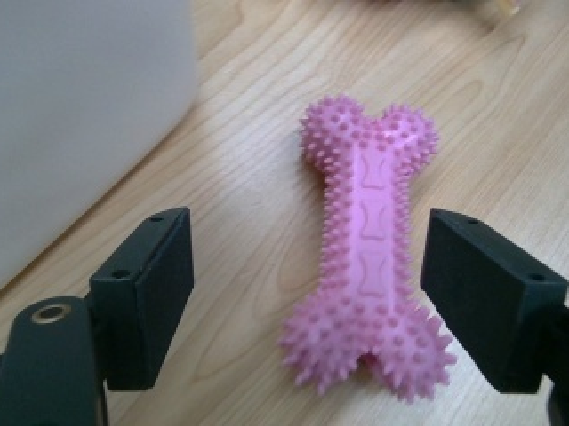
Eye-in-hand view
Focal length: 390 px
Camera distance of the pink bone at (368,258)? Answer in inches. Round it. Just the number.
5

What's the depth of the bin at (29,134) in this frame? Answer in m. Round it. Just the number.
0.10

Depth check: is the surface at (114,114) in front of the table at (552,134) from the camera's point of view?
Yes.

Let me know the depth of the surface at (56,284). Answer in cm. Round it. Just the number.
15

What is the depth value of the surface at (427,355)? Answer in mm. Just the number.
127

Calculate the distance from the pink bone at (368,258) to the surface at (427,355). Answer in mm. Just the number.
36

